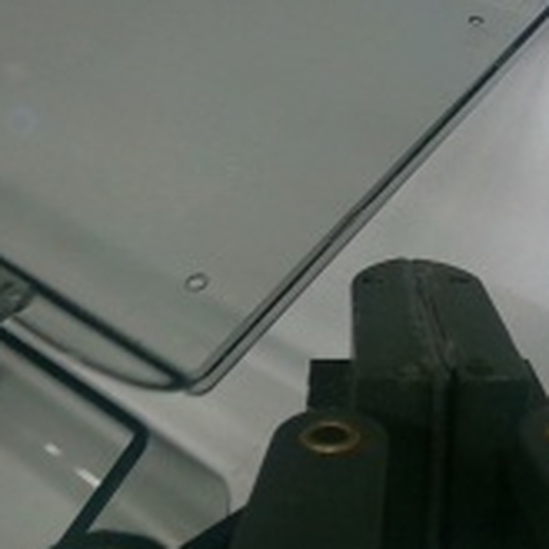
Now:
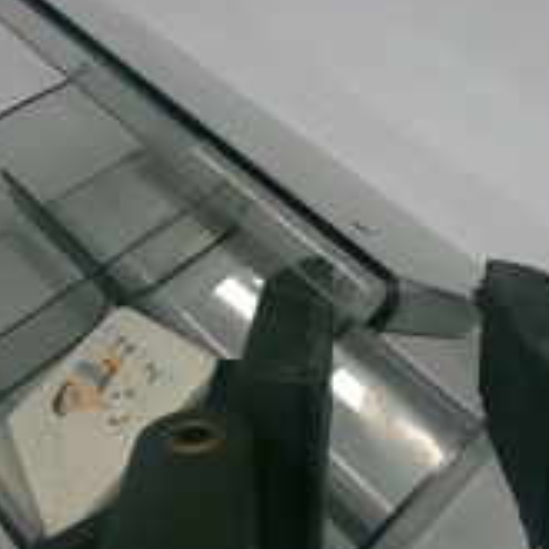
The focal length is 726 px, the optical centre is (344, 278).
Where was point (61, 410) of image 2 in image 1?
out of view
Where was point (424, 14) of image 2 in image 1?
out of view
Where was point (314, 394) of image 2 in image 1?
on the gripper
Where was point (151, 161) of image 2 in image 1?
out of view
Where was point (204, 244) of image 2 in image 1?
out of view
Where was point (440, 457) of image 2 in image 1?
out of view
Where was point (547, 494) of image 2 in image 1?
on the gripper
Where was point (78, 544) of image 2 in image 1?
on the gripper
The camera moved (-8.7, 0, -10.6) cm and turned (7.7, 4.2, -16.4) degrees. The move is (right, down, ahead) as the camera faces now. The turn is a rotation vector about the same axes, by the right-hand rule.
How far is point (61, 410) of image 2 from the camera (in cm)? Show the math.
In image 1: out of view, so can't triangulate
Depth ≈ 19.6 cm
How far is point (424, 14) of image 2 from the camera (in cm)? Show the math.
In image 1: out of view, so can't triangulate
Depth ≈ 34.7 cm
